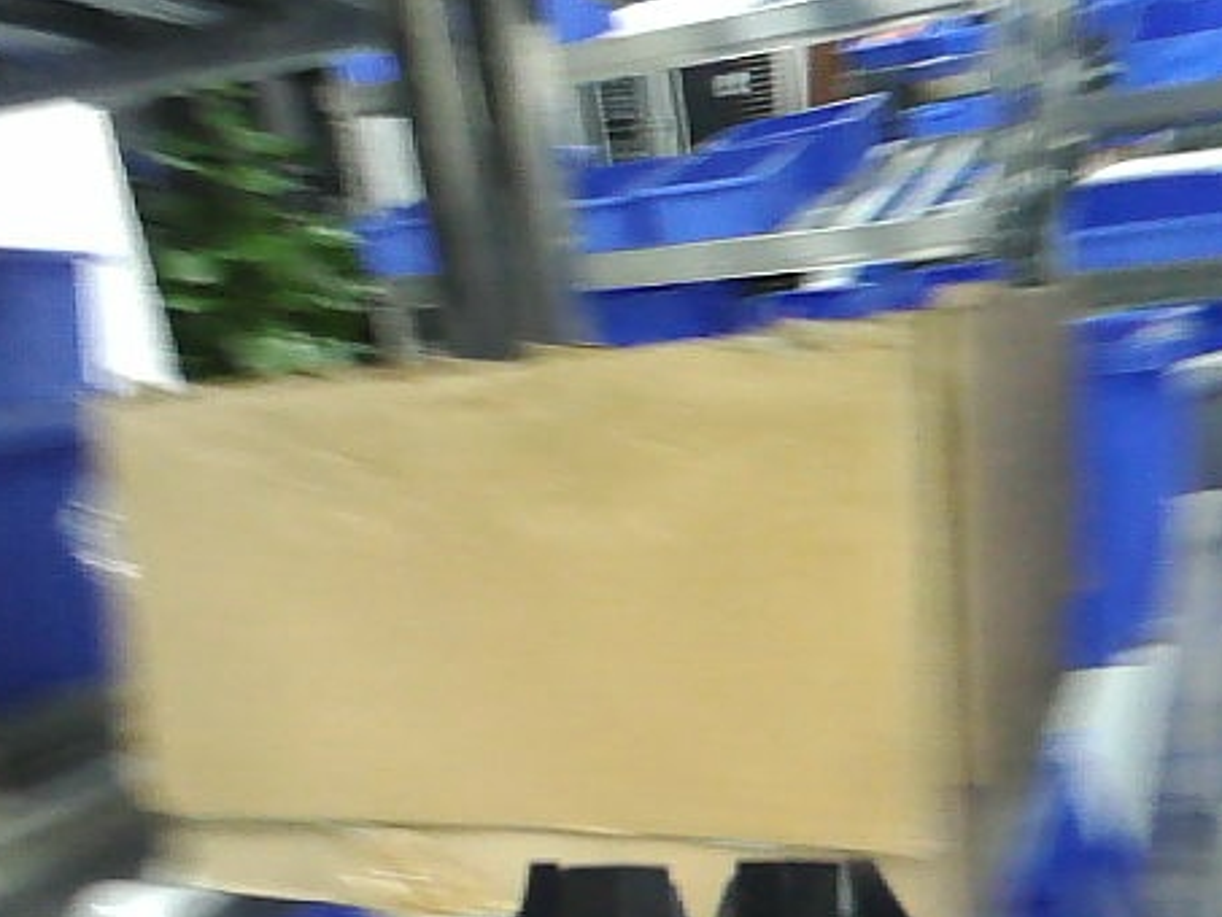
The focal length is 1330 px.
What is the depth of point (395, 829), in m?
0.47
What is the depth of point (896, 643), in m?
0.39
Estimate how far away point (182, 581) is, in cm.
47.7
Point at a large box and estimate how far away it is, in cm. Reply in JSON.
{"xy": [726, 594], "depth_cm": 40.7}
